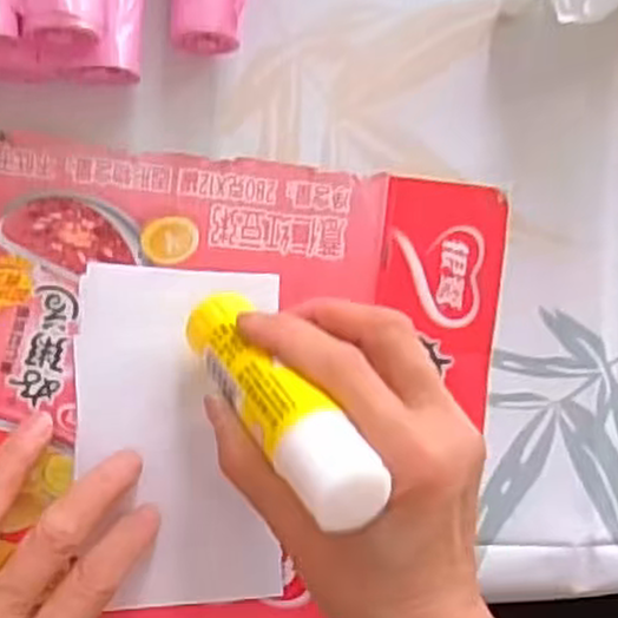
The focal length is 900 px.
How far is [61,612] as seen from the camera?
0.31m

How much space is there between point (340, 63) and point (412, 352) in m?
0.14

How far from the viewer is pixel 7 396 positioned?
0.35 meters

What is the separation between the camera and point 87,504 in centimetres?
31.9

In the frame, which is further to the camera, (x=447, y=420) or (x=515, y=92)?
(x=515, y=92)

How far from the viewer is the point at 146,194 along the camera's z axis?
0.36 m

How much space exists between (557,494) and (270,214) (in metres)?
0.17

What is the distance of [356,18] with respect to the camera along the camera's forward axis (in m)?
0.40

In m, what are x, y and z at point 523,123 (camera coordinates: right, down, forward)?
(0.088, -0.078, 0.413)

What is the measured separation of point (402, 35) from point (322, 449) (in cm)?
20.0

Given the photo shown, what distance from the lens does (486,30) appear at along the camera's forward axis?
40.9 cm

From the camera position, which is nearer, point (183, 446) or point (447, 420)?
point (447, 420)

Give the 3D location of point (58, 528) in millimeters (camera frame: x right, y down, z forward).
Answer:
(-90, 79, 308)

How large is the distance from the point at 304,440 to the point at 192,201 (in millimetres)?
129

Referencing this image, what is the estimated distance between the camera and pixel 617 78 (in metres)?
0.42

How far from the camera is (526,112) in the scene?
413 mm

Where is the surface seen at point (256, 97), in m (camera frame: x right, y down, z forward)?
(-0.023, -0.087, 0.382)

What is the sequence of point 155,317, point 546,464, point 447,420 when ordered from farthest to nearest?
point 546,464
point 155,317
point 447,420

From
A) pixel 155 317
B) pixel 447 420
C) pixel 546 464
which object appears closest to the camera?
pixel 447 420

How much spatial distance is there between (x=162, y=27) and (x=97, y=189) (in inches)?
2.75

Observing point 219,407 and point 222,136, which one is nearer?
point 219,407

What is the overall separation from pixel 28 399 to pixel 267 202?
127mm

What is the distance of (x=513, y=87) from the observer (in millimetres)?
413
